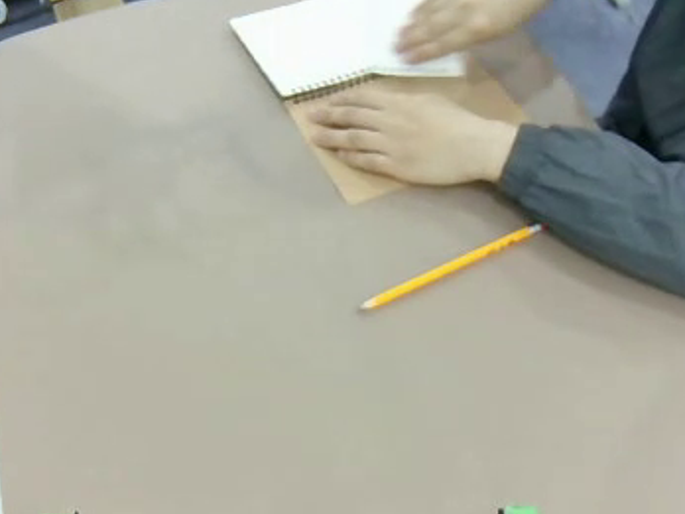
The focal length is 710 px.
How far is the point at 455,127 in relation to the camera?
0.607 metres

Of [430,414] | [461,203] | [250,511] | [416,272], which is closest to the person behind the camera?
[250,511]

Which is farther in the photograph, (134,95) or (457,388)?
(134,95)

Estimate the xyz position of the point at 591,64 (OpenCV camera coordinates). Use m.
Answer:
(0.768, -0.605, 2.071)

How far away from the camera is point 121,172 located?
630 mm

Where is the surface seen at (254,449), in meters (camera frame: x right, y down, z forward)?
(-0.061, 0.135, 0.488)

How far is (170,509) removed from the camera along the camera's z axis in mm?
462

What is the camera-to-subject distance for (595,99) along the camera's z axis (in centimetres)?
198.4

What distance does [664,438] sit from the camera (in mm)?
499

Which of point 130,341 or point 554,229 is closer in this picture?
point 130,341

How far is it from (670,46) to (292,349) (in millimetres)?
490

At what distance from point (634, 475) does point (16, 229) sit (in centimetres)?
55.2

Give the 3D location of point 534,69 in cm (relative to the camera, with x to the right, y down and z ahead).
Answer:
(20.4, -20.1, 72.6)

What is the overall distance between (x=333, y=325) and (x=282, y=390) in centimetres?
6.7

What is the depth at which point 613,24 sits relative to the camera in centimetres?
218.0

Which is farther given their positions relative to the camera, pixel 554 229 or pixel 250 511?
pixel 554 229

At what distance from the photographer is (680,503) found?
470 mm

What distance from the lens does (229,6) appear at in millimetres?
774

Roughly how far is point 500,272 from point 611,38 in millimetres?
1876

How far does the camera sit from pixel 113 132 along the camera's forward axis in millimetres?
658

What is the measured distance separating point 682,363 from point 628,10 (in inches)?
81.38

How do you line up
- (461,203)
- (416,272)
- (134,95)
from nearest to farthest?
(416,272)
(461,203)
(134,95)

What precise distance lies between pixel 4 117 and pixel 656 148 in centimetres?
68.9
